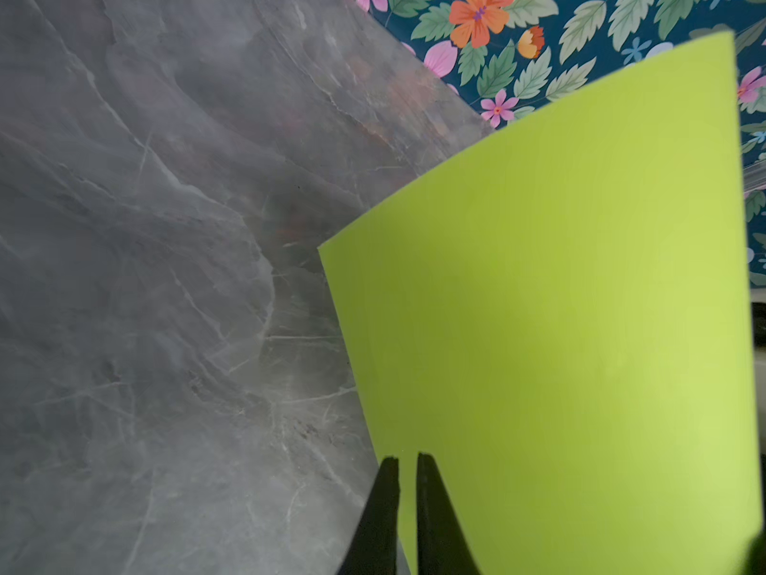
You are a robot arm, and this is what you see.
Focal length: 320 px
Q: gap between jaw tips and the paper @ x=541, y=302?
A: 61 mm
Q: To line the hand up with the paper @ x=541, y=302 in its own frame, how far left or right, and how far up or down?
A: right: 40 mm; up: 40 mm
